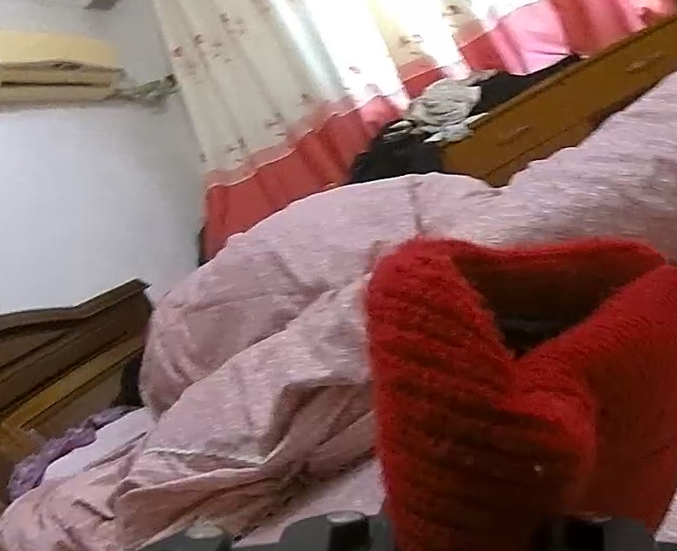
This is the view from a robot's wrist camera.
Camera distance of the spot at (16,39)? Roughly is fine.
Somewhere near 2.2 metres.
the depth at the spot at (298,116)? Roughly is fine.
It's 2.8 metres away.
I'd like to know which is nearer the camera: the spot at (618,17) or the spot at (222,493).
The closer one is the spot at (222,493).
